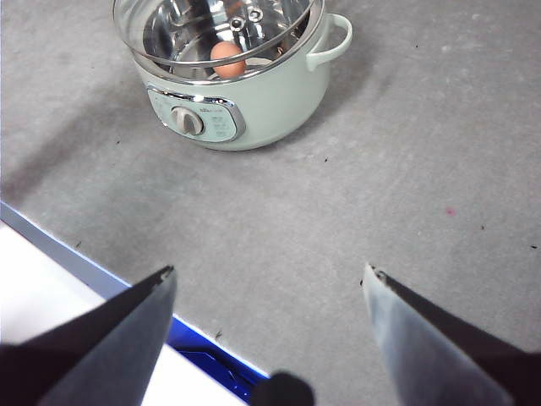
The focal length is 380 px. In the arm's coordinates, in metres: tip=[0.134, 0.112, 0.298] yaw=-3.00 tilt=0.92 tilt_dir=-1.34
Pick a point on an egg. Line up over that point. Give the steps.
Egg: at (226, 50)
Where the gripper would land: (308, 385)
Gap right in the picture: about -0.085 m
Gap up in the picture: about 0.372 m
Picture right, in the arm's axes = (cos(yaw), sin(yaw)) = (cos(-3.00), sin(-3.00)) = (-0.990, -0.141)
Picture up, in the arm's axes = (-sin(yaw), cos(yaw)) = (0.141, -0.990)
Move = gap right * picture right + gap up * picture up = -0.085 * (-0.990, -0.141) + 0.372 * (0.141, -0.990) = (0.137, -0.356) m
Target = tip + move = (0.134, 0.112) + (0.137, -0.356) = (0.271, -0.244) m
Length of the move = sqrt(0.137^2 + (-0.356)^2) = 0.381 m
Lined up to begin with (within 0.02 m)? 0.381 >= 0.02, so no
